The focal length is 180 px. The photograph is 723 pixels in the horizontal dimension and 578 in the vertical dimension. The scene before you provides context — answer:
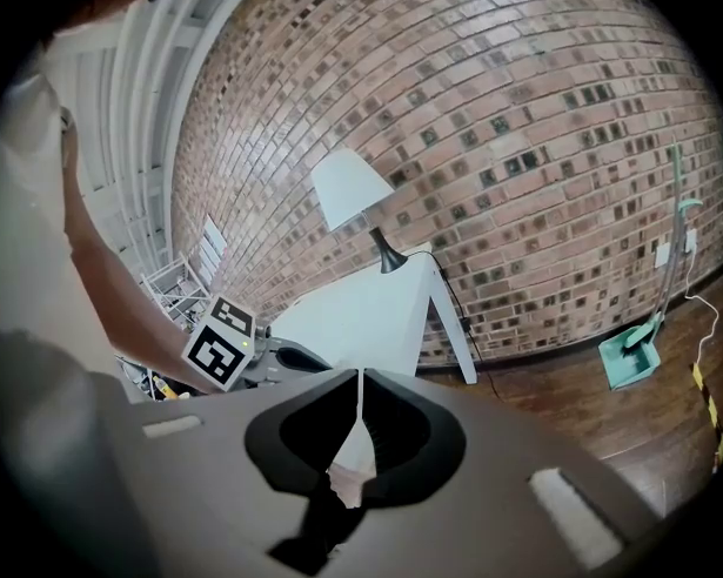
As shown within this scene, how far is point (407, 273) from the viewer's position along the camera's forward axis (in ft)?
1.498

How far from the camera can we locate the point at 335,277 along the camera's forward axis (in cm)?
85.2

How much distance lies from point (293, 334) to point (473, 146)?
78.7 centimetres

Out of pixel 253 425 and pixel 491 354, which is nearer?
pixel 253 425

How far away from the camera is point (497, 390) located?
0.670m

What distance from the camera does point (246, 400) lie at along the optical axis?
57mm

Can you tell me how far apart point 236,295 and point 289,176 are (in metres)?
1.404

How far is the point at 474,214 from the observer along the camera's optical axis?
1.521 ft

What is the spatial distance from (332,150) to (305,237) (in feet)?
1.306

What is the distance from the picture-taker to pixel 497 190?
396 millimetres

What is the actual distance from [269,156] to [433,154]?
0.668 metres

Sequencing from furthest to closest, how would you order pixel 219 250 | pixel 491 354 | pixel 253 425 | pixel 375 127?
pixel 219 250, pixel 491 354, pixel 375 127, pixel 253 425

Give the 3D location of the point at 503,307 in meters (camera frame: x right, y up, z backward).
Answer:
(0.548, -0.074, -0.577)

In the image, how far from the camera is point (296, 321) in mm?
659

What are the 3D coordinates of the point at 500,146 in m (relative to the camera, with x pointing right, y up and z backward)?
(0.380, 0.387, -0.325)

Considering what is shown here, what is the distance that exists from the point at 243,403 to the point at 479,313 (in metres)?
0.782

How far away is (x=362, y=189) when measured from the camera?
0.392 meters

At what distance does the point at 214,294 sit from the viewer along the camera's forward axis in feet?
6.264

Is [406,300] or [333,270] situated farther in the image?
[333,270]

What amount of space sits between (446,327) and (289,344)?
60.6cm

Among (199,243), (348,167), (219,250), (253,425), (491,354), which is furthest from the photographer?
(199,243)

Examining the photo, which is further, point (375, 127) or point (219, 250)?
point (219, 250)

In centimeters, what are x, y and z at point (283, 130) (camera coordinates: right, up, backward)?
(-30.9, 62.5, -52.4)
